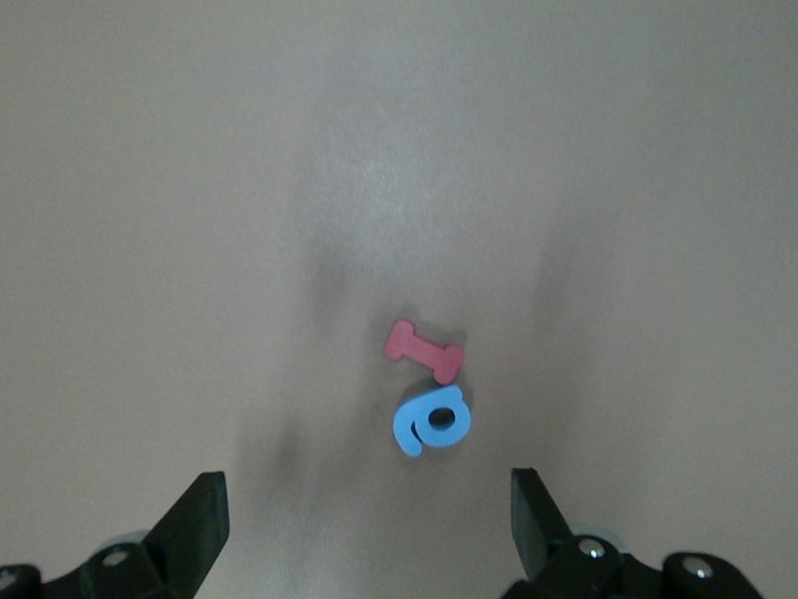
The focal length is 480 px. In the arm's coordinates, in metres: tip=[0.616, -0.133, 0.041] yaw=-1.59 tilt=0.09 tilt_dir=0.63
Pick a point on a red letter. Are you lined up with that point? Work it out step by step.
Red letter: at (423, 350)
Going straight down, the gripper lands at: (382, 433)
Offset right in the image ≈ 0.019 m
Offset up in the image ≈ 0.037 m
Image right, in the arm's axes = (cos(yaw), sin(yaw)) = (cos(-1.59), sin(-1.59)) = (-0.019, -1.000)
Image up, in the arm's axes = (-sin(yaw), cos(yaw)) = (1.000, -0.019)
Move = offset right × image right + offset up × image up = 0.019 × (-0.019, -1.000) + 0.037 × (1.000, -0.019) = (0.037, -0.020) m
Goal = tip + move = (0.616, -0.133) + (0.037, -0.020) = (0.653, -0.153) m
Distance to move = √(0.037² + (-0.020)²) = 0.042 m
Lined up (within 0.02 m)? 0.042 ≥ 0.02, so no
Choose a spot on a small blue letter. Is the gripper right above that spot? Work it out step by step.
Small blue letter: at (433, 421)
Going straight down, the gripper lands at: (382, 433)
Offset right in the image ≈ 0.023 m
Offset up in the image ≈ 0.004 m
Image right, in the arm's axes = (cos(yaw), sin(yaw)) = (cos(-1.59), sin(-1.59)) = (-0.019, -1.000)
Image up, in the arm's axes = (-sin(yaw), cos(yaw)) = (1.000, -0.019)
Move = offset right × image right + offset up × image up = 0.023 × (-0.019, -1.000) + 0.004 × (1.000, -0.019) = (0.004, -0.023) m
Goal = tip + move = (0.616, -0.133) + (0.004, -0.023) = (0.620, -0.156) m
Distance to move = √(0.004² + (-0.023)²) = 0.023 m
Lined up (within 0.02 m)? 0.023 ≥ 0.02, so no
